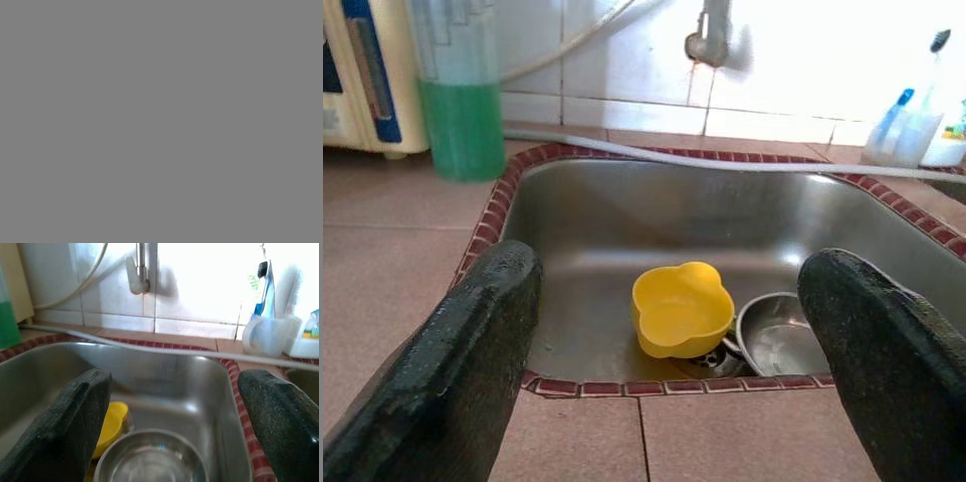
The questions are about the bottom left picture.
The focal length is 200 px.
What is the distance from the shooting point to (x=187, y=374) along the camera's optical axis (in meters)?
0.407

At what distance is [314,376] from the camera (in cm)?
34.9

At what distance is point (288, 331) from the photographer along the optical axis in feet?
1.107

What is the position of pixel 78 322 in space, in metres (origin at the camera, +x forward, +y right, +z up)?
(0.508, -0.205, 0.097)

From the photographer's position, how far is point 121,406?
39.2 cm

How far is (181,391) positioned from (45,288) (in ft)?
1.356

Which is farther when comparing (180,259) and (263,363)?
(180,259)

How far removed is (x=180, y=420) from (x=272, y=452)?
14.02 inches

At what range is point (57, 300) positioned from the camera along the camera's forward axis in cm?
48.8

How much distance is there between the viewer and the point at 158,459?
1.106 ft

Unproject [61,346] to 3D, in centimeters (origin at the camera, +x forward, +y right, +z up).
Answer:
(42.8, -21.0, 3.0)

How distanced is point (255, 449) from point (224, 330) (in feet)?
1.013

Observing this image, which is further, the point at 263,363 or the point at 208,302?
the point at 208,302

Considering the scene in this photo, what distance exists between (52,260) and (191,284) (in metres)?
0.324

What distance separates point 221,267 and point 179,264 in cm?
8.5

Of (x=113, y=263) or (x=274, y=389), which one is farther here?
(x=113, y=263)

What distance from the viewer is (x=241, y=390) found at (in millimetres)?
100

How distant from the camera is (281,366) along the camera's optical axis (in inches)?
13.56

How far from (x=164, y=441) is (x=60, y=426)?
12.93 inches

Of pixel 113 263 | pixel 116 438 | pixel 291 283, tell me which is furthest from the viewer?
pixel 113 263

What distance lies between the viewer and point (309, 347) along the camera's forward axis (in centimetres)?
36.1

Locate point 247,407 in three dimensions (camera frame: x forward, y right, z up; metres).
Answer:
(0.095, 0.042, -0.022)

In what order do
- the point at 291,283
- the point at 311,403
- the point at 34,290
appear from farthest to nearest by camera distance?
the point at 34,290 → the point at 291,283 → the point at 311,403
